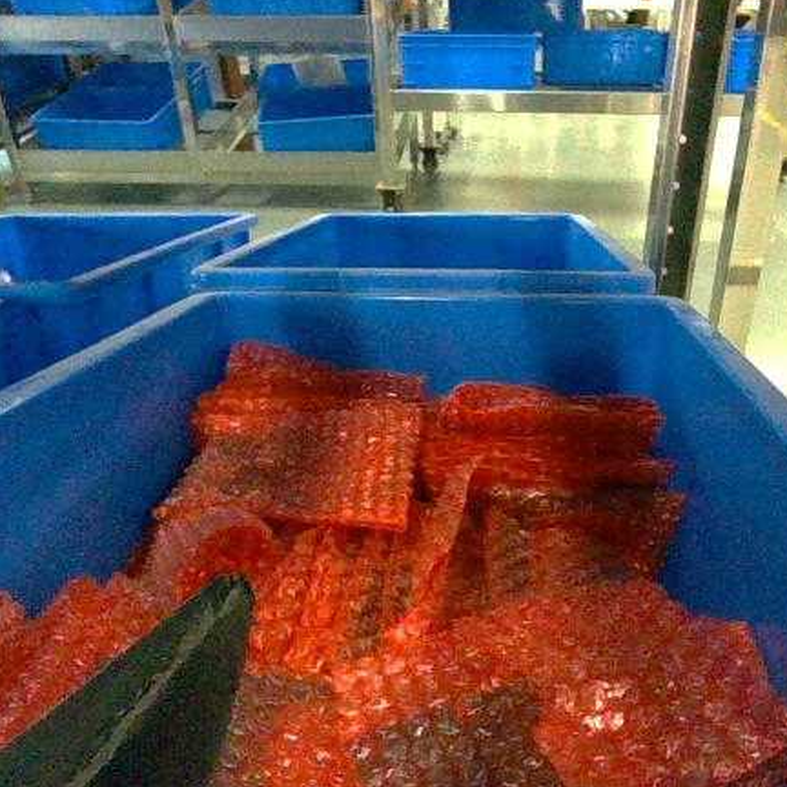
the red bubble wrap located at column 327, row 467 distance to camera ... 411 millimetres.
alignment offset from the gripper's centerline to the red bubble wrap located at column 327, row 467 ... Left 96 millimetres, down 155 millimetres.
